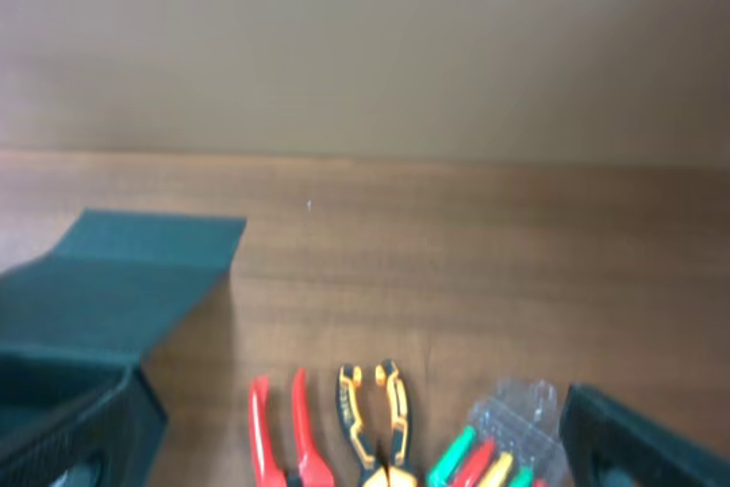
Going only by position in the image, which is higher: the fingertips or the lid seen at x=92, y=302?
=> the lid seen at x=92, y=302
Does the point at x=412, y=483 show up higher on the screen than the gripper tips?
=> no
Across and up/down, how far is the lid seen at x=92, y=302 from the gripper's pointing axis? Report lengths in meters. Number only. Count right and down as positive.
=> -0.215, 0.123
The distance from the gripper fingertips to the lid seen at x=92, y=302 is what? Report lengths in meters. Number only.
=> 0.340
